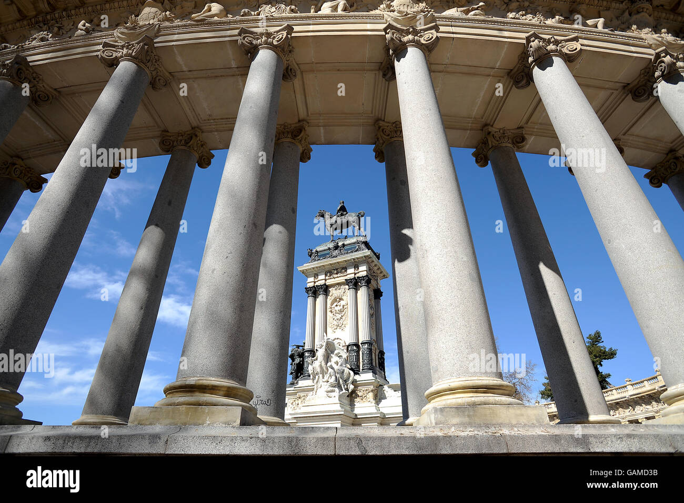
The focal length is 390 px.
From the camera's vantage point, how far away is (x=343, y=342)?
2056 inches

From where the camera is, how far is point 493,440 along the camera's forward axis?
702 cm

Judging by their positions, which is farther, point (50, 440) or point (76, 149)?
point (76, 149)

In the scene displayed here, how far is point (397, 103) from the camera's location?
21516 mm

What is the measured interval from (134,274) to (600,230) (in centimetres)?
1991

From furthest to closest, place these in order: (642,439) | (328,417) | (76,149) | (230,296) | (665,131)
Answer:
(328,417), (665,131), (76,149), (230,296), (642,439)

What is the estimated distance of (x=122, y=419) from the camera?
15.7 meters

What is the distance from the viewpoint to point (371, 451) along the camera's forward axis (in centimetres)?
688

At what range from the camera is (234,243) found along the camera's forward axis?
11.4 metres

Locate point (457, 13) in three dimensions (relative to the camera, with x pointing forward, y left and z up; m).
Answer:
(19.06, -5.71, 11.77)

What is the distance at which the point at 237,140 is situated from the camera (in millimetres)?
13758

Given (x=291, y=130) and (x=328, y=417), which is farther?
(x=328, y=417)

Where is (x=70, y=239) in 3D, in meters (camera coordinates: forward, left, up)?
(12.98, 9.14, 0.42)

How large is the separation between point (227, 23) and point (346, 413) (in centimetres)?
3411

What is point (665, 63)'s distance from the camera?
1809 centimetres

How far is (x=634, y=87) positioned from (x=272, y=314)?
21.6 m

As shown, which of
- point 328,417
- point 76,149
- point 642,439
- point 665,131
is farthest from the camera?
point 328,417

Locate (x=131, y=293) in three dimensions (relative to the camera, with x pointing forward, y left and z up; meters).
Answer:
(18.19, 9.94, -1.97)

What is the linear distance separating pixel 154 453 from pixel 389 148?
18646 millimetres

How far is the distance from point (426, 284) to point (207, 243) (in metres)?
6.53

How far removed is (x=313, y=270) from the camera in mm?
60688

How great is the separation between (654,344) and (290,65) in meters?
17.8

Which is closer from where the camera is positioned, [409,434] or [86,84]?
[409,434]
